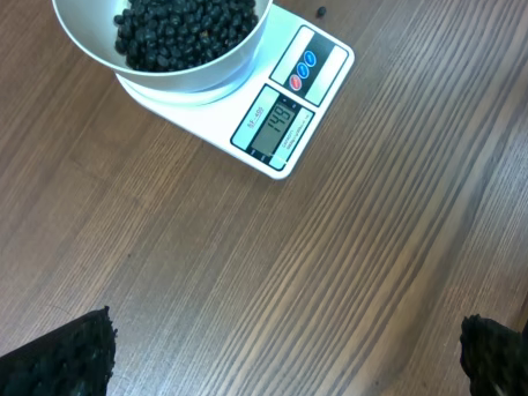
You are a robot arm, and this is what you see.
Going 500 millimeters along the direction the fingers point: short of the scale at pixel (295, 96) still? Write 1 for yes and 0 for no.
0

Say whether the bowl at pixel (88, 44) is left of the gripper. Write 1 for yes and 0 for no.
1

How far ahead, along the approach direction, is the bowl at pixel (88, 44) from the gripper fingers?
Approx. 22.8 centimeters.

